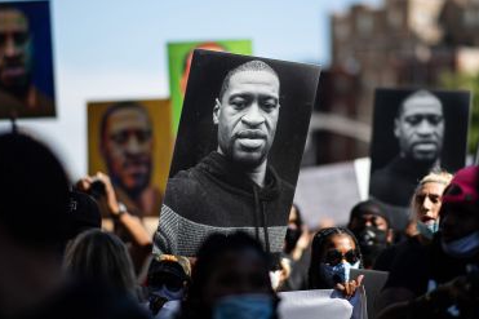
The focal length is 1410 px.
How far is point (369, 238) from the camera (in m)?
8.086
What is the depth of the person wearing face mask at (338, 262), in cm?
643.0
